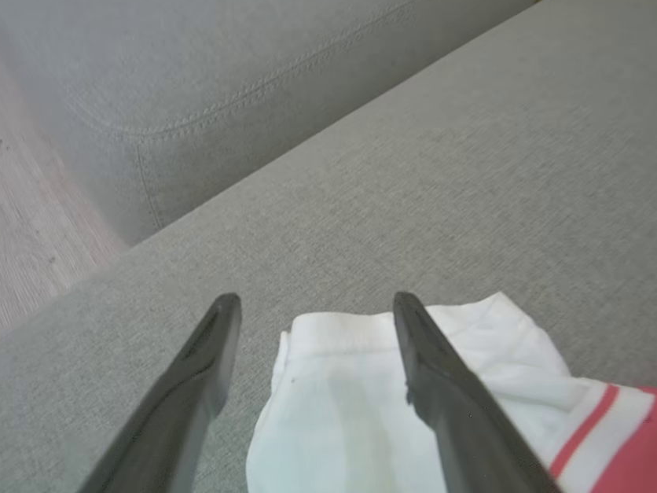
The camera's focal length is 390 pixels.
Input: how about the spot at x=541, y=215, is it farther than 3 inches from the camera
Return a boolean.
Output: true
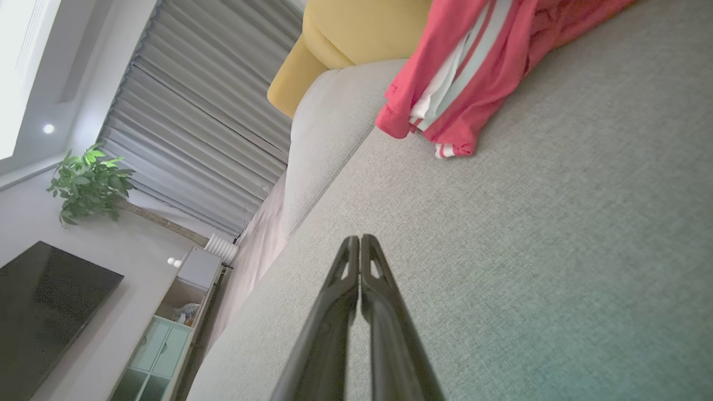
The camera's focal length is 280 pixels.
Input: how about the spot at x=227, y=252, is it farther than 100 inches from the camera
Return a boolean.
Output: true
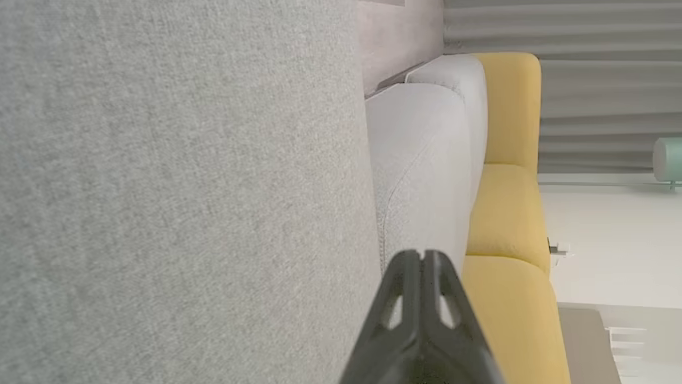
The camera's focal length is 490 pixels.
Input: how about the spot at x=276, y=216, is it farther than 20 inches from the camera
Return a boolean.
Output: false
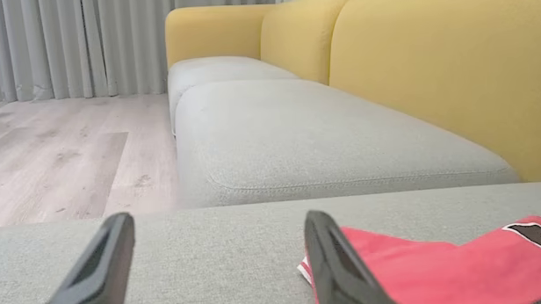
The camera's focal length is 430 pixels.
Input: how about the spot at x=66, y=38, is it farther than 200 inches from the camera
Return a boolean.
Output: false
